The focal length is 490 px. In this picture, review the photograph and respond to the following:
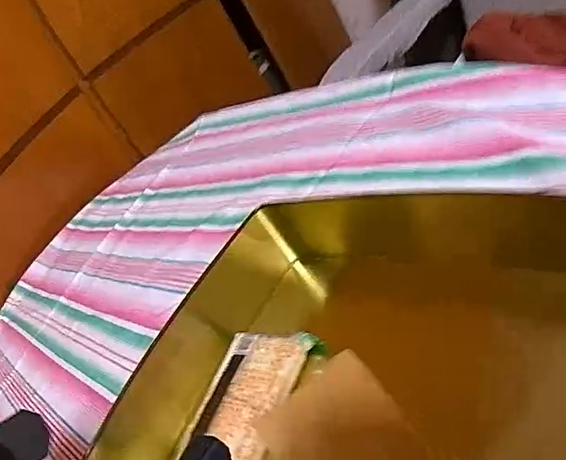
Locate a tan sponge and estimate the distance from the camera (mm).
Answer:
(357,453), 176 mm

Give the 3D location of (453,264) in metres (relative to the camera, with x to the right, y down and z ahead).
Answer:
(0.092, 0.018, 0.257)

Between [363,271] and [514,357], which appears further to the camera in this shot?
[363,271]

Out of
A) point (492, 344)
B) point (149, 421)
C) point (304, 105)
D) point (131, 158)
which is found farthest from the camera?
point (131, 158)

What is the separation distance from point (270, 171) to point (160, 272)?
141 mm

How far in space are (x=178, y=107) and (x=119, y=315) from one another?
2.162ft

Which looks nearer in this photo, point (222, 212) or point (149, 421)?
point (149, 421)

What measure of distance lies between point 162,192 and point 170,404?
38.3cm

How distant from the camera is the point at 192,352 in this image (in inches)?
11.31

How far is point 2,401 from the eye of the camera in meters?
0.488

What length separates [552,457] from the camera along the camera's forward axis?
0.509 feet

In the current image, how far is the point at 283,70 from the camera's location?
1219 mm

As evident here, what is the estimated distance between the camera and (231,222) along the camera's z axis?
44.7cm

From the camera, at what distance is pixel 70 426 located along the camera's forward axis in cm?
36.8

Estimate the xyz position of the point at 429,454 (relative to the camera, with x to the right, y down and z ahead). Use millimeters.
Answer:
(53, 85, 167)

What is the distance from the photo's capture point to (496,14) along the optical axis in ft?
1.451

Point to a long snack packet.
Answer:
(257, 382)

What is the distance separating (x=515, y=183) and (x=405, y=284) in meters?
0.094

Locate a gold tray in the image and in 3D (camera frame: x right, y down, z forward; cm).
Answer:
(494, 230), at (10.1, -0.1, 22.3)

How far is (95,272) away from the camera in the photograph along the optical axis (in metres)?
0.565
